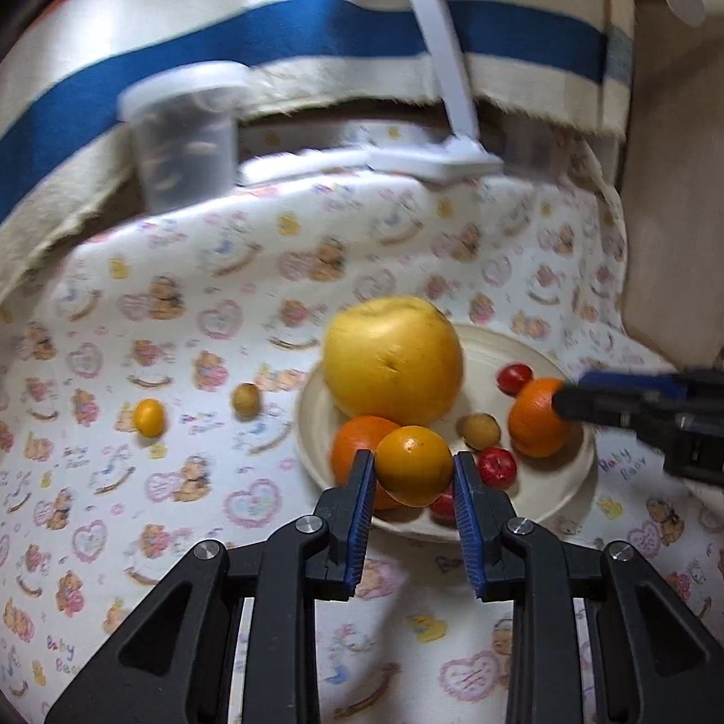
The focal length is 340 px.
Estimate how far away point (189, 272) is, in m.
0.202
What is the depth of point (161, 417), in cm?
20.5
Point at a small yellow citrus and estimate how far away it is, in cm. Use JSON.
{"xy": [150, 411], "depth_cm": 19.8}
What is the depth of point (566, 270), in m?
0.351
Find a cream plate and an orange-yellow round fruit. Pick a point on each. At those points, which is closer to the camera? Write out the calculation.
Cream plate: at (546, 486), depth ~ 18.7 cm
Orange-yellow round fruit: at (412, 461), depth ~ 10.8 cm
Depths: 10.8 < 18.7
Closer to the camera: orange-yellow round fruit
